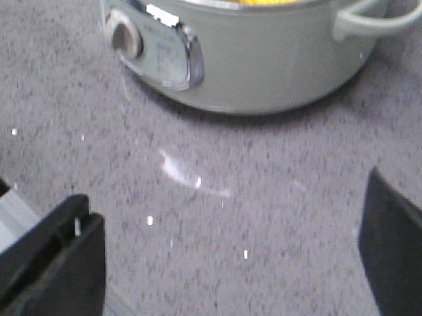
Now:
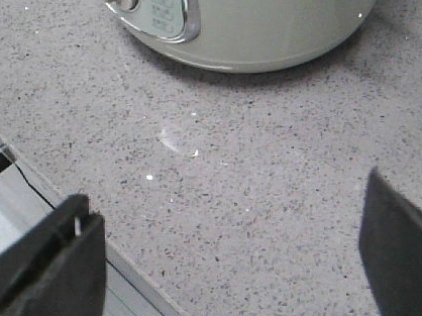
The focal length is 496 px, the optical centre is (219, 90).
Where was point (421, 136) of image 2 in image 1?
[417, 180]
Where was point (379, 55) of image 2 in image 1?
[376, 95]
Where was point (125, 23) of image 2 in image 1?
[129, 67]
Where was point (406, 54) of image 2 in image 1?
[403, 94]
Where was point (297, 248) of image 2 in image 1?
[295, 293]
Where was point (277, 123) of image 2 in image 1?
[275, 165]
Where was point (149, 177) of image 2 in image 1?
[150, 219]
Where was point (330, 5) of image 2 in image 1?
[328, 54]
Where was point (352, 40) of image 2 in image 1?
[351, 80]
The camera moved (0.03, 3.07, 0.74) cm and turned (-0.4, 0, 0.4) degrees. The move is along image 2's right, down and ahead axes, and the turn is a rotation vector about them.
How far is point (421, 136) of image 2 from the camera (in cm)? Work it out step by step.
In image 1: (417, 180)
Lens distortion: small
Corrected for the turn = (417, 180) rotated by (0.4, 0, -0.4) degrees = (417, 175)
Parallax in y = 175 - 136 = 39 px
Pixels from centre = 175 - 90 = 85 px
Depth = (focal length × move down - pixels from centre × move ahead) / parallax = (496 × 3.07 - 85 × 0.74) / 39 = (1522.72 - 62.9) / 39 = 1459.82 / 39 = 37.4 cm
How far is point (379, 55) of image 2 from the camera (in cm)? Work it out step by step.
In image 1: (376, 95)
Lens distortion: small
Corrected for the turn = (376, 95) rotated by (0.4, 0, -0.4) degrees = (376, 90)
Parallax in y = 90 - 55 = 35 px
Pixels from centre = 90 - 90 = 0 px
Depth = (focal length × move down - pixels from centre × move ahead) / parallax = (496 × 3.07 - 0 × 0.74) / 35 = (1522.72 - 0) / 35 = 1522.72 / 35 = 43.5 cm
